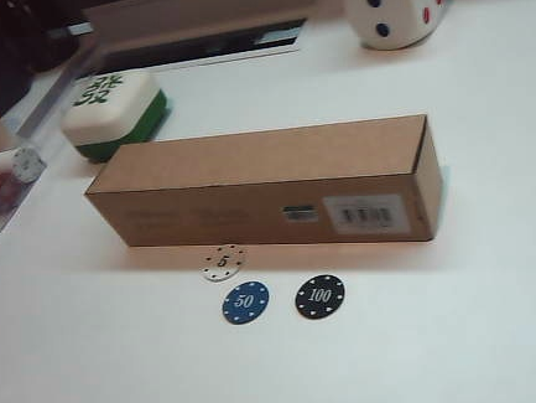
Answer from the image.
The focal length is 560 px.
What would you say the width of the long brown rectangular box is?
approx. 9.1 centimeters
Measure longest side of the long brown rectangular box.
approx. 29.6 centimeters
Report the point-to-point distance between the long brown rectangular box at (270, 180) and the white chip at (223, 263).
approx. 9.6 centimeters
